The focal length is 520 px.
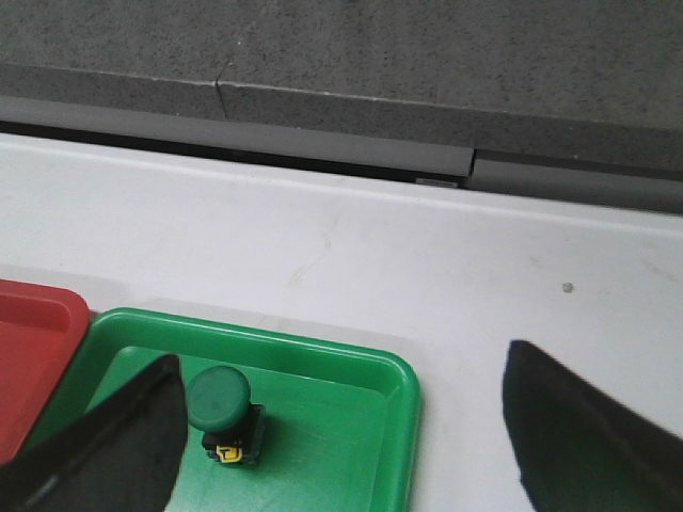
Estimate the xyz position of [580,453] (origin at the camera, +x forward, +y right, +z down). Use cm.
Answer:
(8.3, 3.8, 3.3)

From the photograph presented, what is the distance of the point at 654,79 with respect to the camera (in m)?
0.422

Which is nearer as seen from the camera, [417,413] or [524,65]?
[417,413]

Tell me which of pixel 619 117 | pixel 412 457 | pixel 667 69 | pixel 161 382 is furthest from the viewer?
pixel 667 69

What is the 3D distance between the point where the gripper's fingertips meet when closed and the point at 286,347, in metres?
0.264

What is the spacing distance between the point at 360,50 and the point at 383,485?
1.152 feet

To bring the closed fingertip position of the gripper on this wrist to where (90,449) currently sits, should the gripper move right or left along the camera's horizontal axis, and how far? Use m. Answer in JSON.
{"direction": "left", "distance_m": 0.039}

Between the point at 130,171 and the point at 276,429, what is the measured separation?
0.312 metres

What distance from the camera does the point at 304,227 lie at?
0.476 m

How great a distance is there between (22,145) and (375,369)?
455mm

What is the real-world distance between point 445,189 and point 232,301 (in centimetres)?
22.2

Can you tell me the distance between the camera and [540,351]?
0.108 metres

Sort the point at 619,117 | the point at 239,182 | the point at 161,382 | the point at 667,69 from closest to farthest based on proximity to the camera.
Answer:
the point at 161,382 < the point at 619,117 < the point at 667,69 < the point at 239,182

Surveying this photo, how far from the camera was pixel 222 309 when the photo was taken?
1.395 feet

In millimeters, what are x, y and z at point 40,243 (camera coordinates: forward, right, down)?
(481, -271, 0)

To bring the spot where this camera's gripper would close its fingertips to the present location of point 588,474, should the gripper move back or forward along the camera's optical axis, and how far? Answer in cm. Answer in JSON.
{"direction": "back", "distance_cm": 3.6}

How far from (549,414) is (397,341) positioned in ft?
1.018

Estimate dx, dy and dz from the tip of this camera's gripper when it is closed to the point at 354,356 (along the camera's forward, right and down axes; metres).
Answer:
(0.248, 0.009, 0.047)

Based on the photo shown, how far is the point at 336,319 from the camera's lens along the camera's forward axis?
0.413 m

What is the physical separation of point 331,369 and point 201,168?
0.863 ft

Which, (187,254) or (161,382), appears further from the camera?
(187,254)

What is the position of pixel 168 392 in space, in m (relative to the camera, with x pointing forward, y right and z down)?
(0.102, -0.033, 0.028)

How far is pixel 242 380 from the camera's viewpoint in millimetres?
304

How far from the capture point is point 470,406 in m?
0.368

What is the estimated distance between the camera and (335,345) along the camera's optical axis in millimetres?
370

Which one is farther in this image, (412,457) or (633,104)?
(633,104)

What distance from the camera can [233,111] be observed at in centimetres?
47.0
